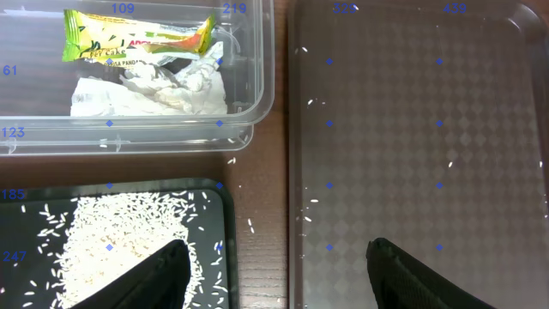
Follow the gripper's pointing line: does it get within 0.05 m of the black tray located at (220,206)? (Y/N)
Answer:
N
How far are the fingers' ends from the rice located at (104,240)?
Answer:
0.20 m
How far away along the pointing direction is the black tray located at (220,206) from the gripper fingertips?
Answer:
0.14 m
